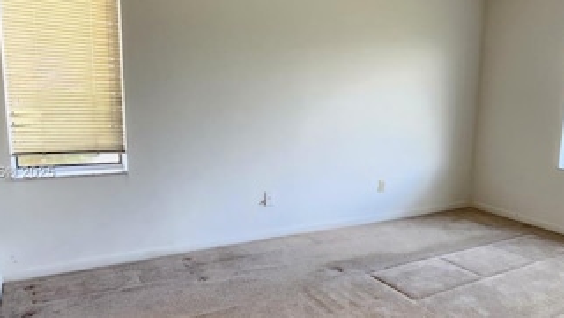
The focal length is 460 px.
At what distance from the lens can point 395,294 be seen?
9.25 feet

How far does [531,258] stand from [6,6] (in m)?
3.83

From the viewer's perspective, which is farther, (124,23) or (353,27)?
(353,27)

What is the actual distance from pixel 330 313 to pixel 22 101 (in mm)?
2236

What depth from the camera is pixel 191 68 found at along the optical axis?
3558 millimetres

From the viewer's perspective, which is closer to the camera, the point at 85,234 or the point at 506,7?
the point at 85,234

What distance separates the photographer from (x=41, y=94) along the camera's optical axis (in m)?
3.28

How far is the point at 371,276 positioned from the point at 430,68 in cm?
241

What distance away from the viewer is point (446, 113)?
4.71 m

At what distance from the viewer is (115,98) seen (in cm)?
344

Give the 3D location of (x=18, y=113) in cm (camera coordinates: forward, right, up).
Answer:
(325, -150, 26)

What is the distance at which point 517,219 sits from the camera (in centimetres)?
437

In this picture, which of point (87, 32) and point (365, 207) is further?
point (365, 207)

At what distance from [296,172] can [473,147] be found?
7.19 feet

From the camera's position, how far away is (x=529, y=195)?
4.23 metres

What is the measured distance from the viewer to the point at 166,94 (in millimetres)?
3511

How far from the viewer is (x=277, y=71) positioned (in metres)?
3.84

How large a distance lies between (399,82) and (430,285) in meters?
2.15

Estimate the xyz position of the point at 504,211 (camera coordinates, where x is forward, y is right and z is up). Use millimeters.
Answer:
(4525, 2364, -553)

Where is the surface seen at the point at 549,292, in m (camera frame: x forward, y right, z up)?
(2.71, 1.74, -0.88)

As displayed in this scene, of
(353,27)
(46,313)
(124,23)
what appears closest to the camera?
(46,313)

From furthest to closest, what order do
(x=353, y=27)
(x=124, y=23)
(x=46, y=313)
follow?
(x=353, y=27)
(x=124, y=23)
(x=46, y=313)

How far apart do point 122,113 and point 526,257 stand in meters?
3.13
